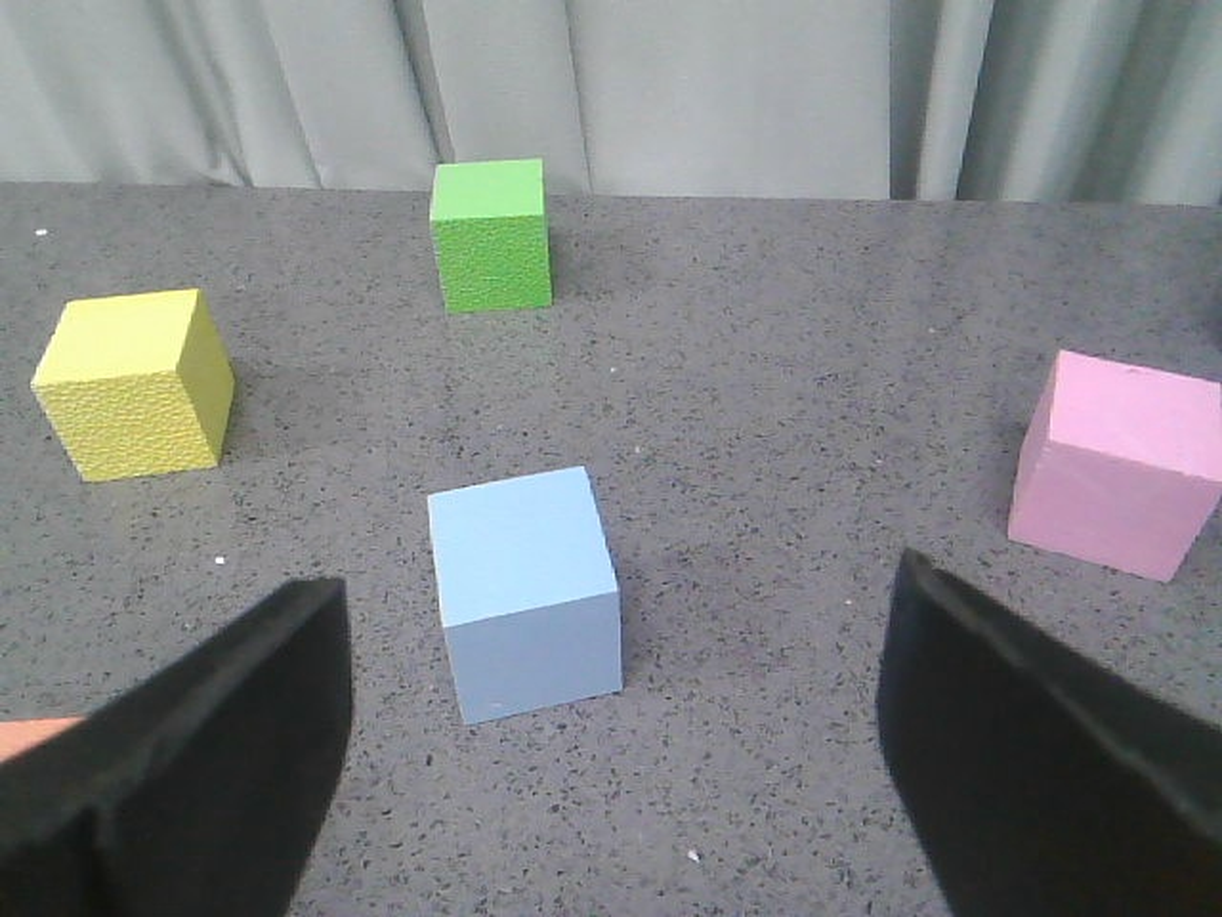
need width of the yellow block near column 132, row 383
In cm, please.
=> Close to 9.1 centimeters.
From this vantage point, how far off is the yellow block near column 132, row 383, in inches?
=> I'd say 16.0 inches.
